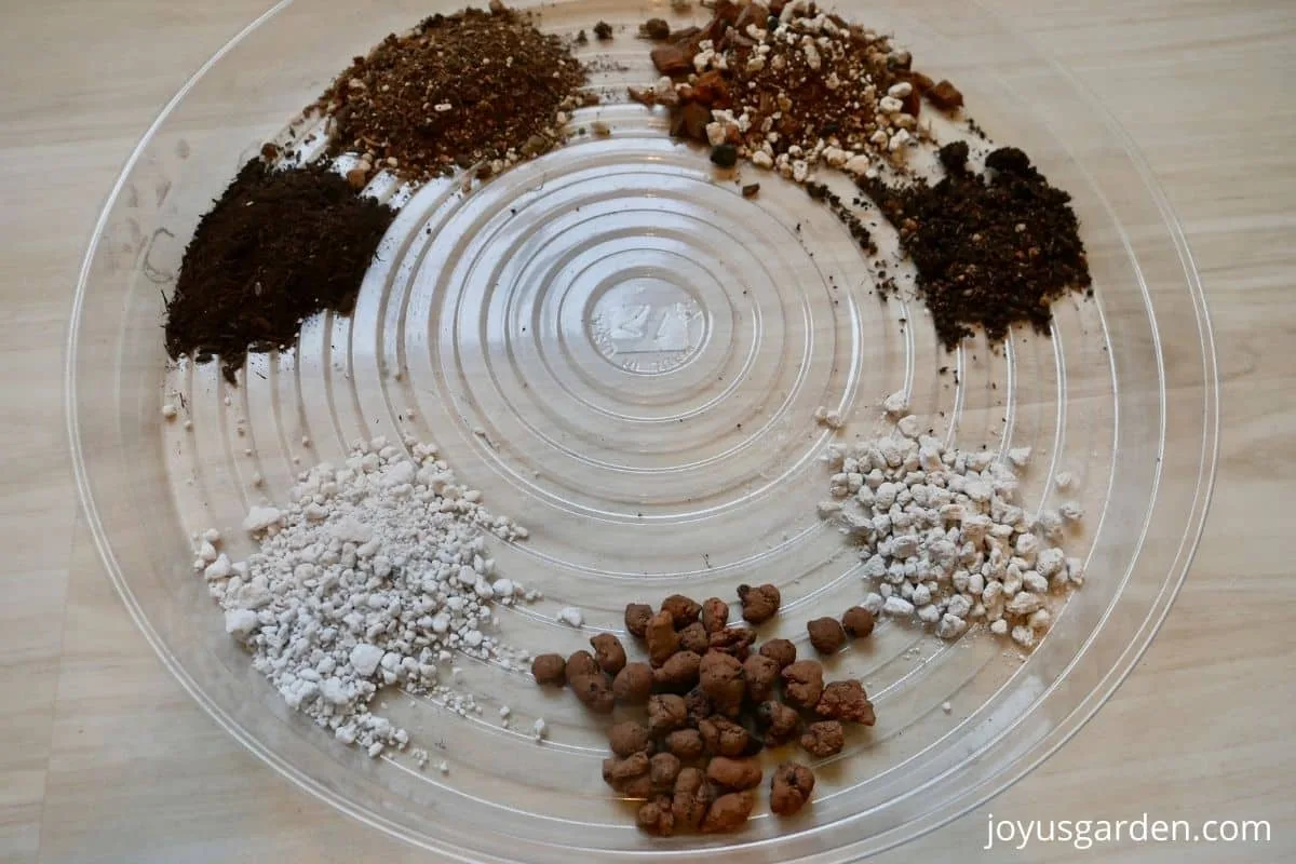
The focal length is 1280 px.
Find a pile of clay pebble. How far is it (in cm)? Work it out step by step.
Pixel: (713, 709)
Edges: (539, 683), (866, 699)
Span in pixels = sqrt((866 - 539)^2 + (699 - 683)^2) = 327 px
Real span ≈ 14.3 cm
Distance = focal length * real span / span in pixels = 1280 * 14.3 / 327 = 56.0 cm
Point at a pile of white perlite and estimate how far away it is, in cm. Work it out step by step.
Pixel: (368, 589)
Edges: (246, 645), (511, 521)
Span in pixels = sqrt((511 - 246)^2 + (645 - 521)^2) = 293 px
Real span ≈ 13.3 cm
Distance = focal length * real span / span in pixels = 1280 * 13.3 / 293 = 58.1 cm
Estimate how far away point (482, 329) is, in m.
0.661
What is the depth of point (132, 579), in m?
0.585
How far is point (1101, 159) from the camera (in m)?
0.673
